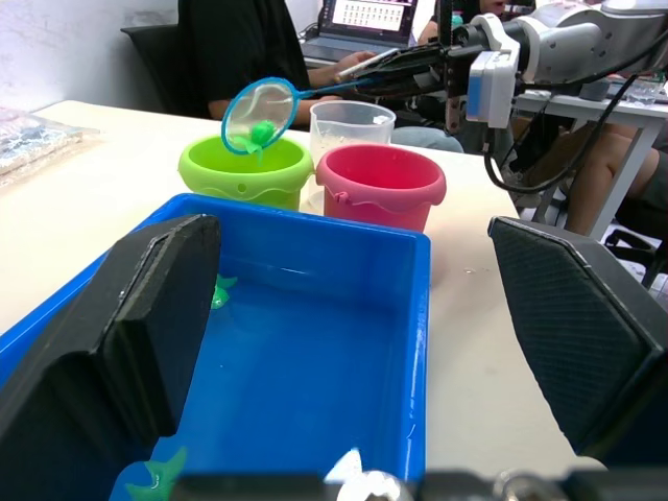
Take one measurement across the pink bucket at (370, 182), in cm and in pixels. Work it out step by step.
Real span: about 10.8 cm
Endpoints: (317, 174), (443, 195)
Apparent span = sqrt((443 - 317)^2 + (195 - 174)^2) = 128 px
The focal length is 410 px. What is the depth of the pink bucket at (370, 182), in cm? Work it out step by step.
Distance from the camera = focal length * real span / apparent span = 410 * 10.8 / 128 = 34.6 cm
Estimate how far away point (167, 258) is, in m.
0.07
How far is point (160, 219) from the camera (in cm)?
28.8
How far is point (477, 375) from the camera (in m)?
0.28
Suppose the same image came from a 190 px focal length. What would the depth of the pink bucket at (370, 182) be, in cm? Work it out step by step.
Distance from the camera = focal length * real span / apparent span = 190 * 10.8 / 128 = 16.0 cm
